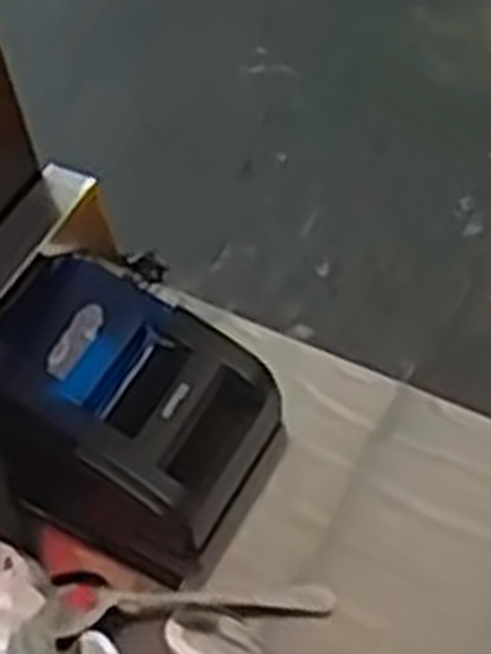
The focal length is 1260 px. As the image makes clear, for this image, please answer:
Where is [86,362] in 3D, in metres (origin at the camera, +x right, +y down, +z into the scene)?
(-0.089, 0.019, 0.720)

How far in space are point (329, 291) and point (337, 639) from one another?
1.068m

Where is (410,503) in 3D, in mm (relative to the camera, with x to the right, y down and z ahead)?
(115, 121, 880)

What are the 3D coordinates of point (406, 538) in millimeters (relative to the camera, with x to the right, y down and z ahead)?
(110, 144, 872)

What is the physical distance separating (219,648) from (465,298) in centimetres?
125.6

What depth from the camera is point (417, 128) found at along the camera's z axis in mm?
2026

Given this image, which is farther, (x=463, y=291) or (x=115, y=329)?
(x=463, y=291)

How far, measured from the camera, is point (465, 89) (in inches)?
82.40

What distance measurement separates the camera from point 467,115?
6.760 ft

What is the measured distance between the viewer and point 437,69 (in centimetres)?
211.9

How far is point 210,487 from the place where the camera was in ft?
2.350

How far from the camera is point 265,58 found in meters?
2.397

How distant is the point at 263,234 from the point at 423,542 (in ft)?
4.043

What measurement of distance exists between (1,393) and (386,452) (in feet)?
1.003

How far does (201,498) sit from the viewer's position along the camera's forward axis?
0.711m

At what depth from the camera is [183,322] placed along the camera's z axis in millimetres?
734

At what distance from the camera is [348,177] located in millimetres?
1982

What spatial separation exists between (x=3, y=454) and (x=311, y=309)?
116.2 cm

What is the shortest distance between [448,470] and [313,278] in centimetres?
105.7

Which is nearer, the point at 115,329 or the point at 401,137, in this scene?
the point at 115,329

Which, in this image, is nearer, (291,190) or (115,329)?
(115,329)
